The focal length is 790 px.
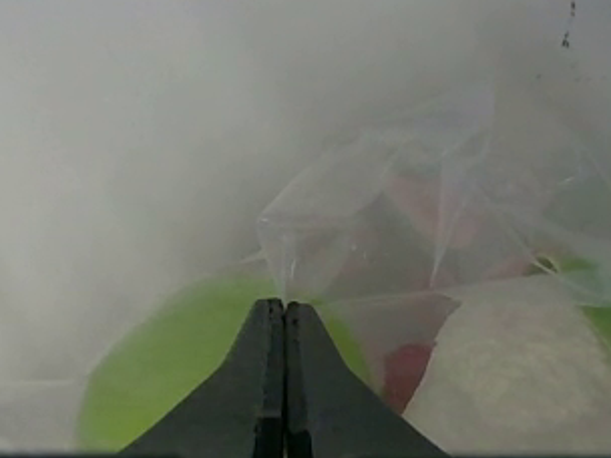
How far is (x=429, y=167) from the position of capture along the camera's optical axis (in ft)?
0.834

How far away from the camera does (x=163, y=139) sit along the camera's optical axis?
30.4 cm

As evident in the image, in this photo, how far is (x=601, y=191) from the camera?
236mm

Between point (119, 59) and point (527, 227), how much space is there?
0.171 metres

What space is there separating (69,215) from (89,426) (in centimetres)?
8.8

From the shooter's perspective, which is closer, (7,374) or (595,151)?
(595,151)

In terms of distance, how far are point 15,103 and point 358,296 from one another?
178 millimetres

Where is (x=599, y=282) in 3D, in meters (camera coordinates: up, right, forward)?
(-0.016, 0.087, 0.233)

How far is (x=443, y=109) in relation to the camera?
0.835 ft

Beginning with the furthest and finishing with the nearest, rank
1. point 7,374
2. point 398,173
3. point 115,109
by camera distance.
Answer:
point 7,374 > point 115,109 > point 398,173

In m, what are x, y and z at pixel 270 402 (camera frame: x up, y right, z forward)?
(-0.021, -0.004, 0.097)

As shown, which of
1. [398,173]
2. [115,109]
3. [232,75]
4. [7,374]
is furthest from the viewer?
[7,374]

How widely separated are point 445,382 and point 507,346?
0.022 meters

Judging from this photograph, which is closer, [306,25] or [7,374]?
[306,25]

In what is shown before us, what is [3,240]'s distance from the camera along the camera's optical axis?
1.138 ft

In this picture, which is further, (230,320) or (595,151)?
(230,320)

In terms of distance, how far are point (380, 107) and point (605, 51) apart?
0.072 meters

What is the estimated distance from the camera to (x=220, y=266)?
0.298 m

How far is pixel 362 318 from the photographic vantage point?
25.5 centimetres

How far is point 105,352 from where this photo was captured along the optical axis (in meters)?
0.328

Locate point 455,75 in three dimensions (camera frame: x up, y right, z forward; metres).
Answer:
(0.049, 0.048, 0.252)

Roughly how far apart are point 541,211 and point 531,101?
0.034m

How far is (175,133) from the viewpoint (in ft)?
0.988
